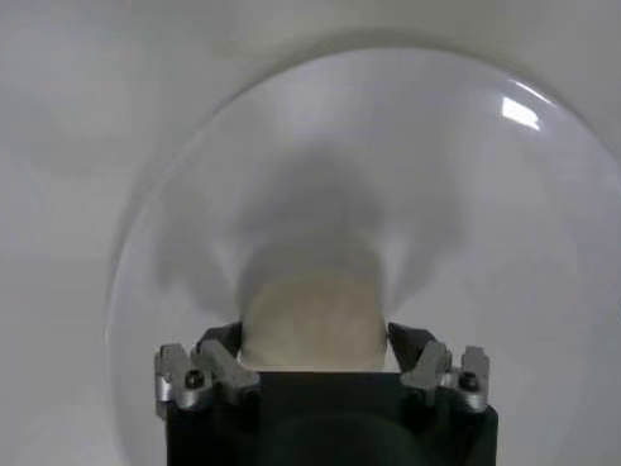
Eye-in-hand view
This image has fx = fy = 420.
Looking through the camera, the spot at (445,60) is about 220mm away.
The photo places the spot at (344,261) at a depth of 237mm.
The distance separating the spot at (558,328) and the spot at (445,60) is roughly 173mm.
The distance from the camera to the spot at (248,217) is 223mm.
From the lens, the spot at (608,446) is about 256mm away.
Along the camera's viewing axis, the spot at (320,72) is 212mm out.
The real-world distance between the spot at (248,217) and the spot at (344,261) is approximately 60mm.
